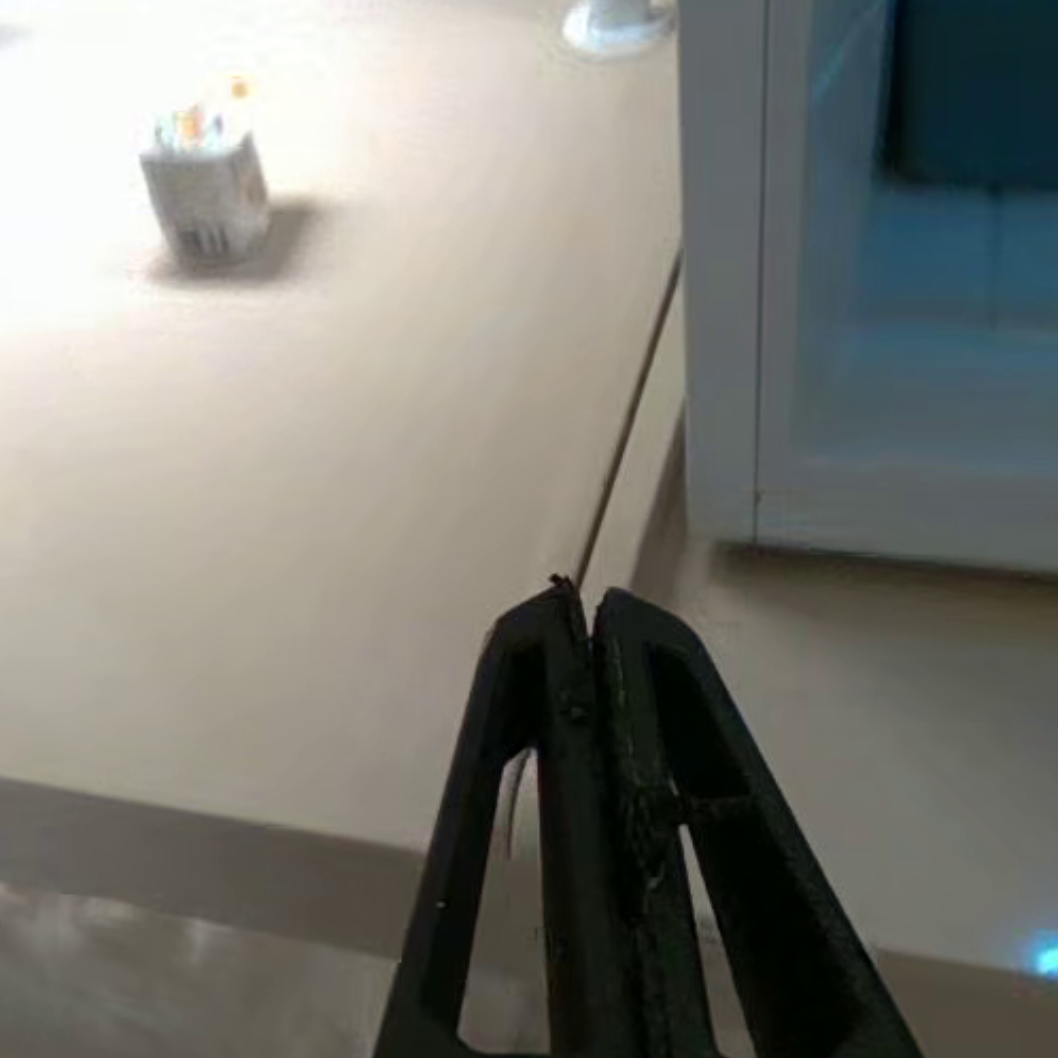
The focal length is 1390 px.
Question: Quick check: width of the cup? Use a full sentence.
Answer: The true width of the cup is 1.9 inches.

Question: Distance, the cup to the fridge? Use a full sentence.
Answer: The real-world distance between the cup and the fridge is approximately 11.9 inches.

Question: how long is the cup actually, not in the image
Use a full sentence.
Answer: The span of the cup along its longest direction is 2.8 inches.

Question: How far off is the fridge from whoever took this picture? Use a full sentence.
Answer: The photo places the fridge at a depth of 14.4 inches.

